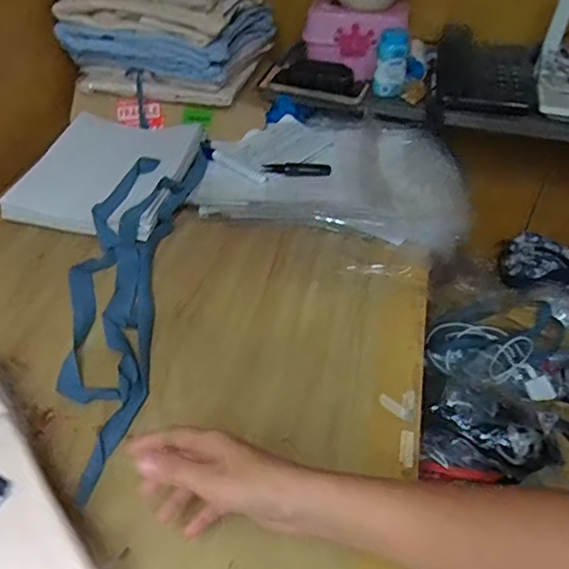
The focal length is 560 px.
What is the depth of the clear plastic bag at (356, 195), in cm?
82.5
